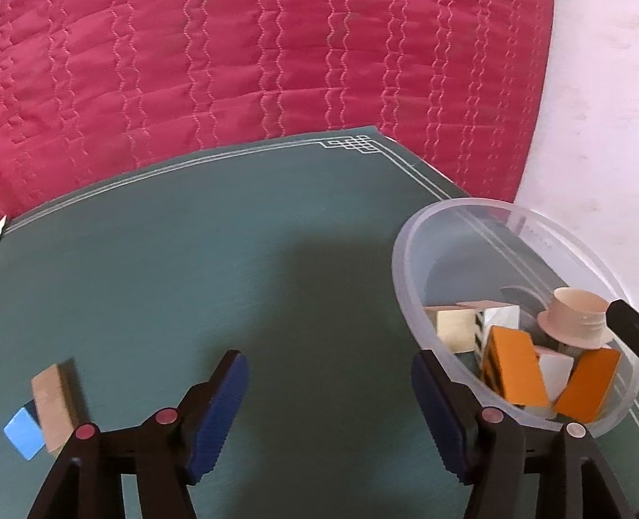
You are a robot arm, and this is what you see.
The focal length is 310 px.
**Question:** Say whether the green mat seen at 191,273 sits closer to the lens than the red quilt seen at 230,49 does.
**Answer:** yes

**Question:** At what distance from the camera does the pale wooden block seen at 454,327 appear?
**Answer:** 17.2cm

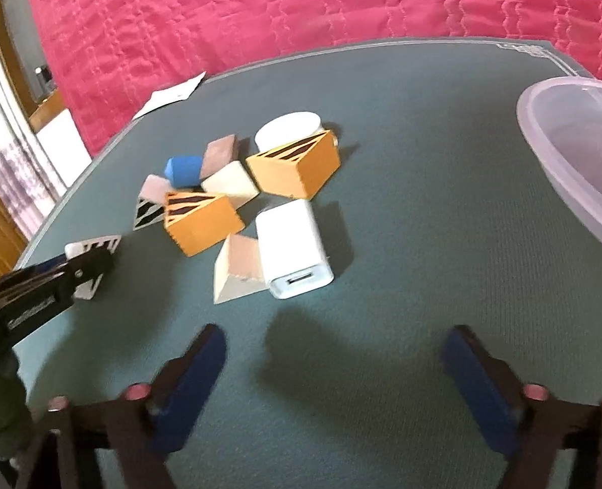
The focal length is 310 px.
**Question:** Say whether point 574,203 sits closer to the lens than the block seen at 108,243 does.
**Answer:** yes

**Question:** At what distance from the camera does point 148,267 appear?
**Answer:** 20.2cm

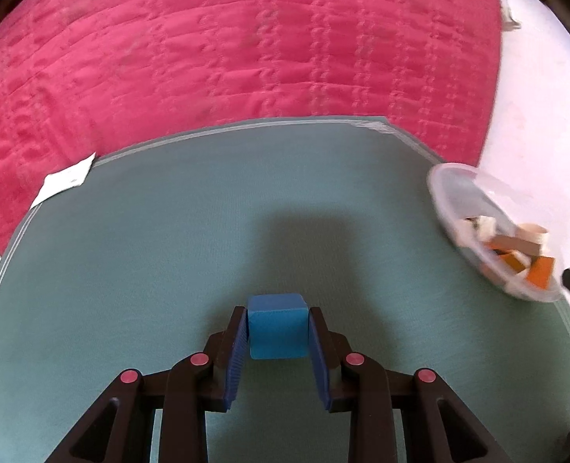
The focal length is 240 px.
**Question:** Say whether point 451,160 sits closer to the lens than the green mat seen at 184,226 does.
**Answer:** no

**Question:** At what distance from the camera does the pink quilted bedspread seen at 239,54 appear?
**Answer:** 34.9cm

